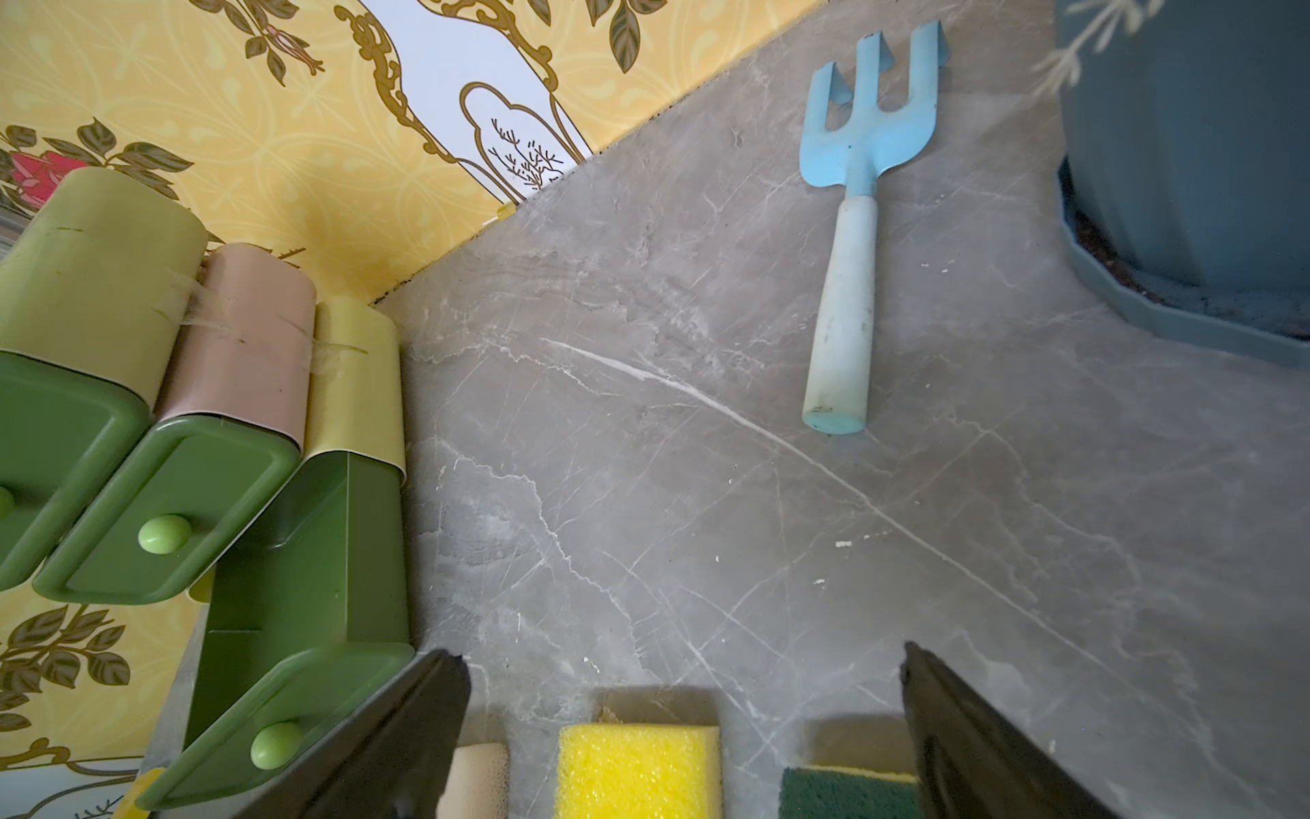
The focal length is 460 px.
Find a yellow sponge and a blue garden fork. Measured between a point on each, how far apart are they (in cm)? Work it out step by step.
Yellow sponge: at (634, 772), depth ≈ 18.4 cm
Blue garden fork: at (880, 138), depth ≈ 22.0 cm
Offset across the image ≈ 28.1 cm
Depth offset = 22.0 − 18.4 = 3.6 cm
Total distance = √(offset across the image² + depth offset²) = √(28.1² + 3.6²) = 28.3 cm
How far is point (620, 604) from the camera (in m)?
0.24
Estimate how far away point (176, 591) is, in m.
0.34
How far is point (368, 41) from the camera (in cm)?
37.7
